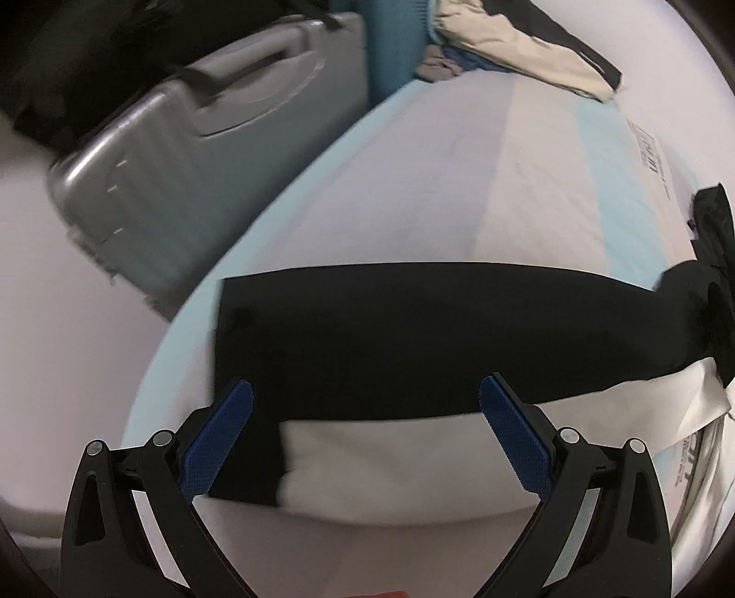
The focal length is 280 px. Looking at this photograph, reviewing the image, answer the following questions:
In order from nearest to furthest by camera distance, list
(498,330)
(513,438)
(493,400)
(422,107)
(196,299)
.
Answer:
1. (513,438)
2. (493,400)
3. (498,330)
4. (196,299)
5. (422,107)

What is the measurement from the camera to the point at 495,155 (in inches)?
10.61

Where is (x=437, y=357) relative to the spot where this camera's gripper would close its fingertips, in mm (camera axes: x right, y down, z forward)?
(43, -1, 29)

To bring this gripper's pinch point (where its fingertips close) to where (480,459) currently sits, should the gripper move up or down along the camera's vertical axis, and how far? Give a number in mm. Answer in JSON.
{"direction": "down", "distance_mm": 53}

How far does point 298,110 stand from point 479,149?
21.5cm

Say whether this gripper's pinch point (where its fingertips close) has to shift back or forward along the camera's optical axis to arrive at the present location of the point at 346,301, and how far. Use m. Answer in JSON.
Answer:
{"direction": "forward", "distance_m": 0.050}

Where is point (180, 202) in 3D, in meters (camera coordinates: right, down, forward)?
(-0.172, -0.090, 0.209)

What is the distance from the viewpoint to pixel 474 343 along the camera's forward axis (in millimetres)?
162

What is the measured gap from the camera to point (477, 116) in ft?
1.028

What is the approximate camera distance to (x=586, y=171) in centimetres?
26.5

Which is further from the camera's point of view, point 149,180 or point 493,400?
point 149,180

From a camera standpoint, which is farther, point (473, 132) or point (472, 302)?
point (473, 132)

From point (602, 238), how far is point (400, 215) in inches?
8.85

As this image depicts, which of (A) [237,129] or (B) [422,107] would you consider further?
(B) [422,107]

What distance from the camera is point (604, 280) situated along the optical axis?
17.7 centimetres

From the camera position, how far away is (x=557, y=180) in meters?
0.253

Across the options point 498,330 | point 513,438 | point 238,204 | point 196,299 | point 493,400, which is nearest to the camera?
point 513,438

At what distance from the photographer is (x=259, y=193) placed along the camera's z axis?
28.8cm

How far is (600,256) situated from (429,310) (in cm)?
20.4

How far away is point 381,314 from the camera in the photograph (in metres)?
0.175

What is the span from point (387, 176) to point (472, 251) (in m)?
0.112

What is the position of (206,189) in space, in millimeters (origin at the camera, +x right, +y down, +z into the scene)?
(-154, -107, 226)

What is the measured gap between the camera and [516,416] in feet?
0.253

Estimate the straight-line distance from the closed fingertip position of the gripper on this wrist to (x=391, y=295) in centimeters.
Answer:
6.5

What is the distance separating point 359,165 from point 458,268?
0.511 ft

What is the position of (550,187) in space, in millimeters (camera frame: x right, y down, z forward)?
(206, -124, 246)

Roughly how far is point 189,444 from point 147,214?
219 millimetres
